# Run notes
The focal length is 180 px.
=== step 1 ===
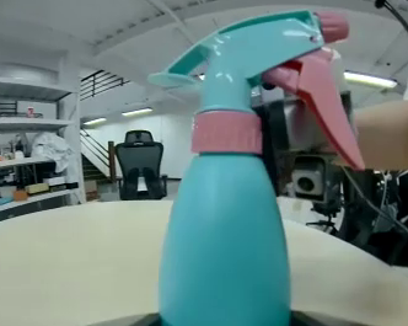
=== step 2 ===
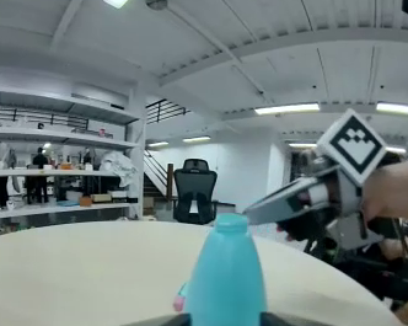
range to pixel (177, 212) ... 2.25m.
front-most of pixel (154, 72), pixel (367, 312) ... Pixel (367, 312).
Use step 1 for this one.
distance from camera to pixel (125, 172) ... 2.00m.
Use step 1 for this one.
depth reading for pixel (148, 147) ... 1.99m.
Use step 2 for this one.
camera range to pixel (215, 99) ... 4.25m.
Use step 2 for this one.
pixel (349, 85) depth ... 2.67m.
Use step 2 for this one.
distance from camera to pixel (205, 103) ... 4.55m.
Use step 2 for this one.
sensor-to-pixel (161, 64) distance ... 3.12m.
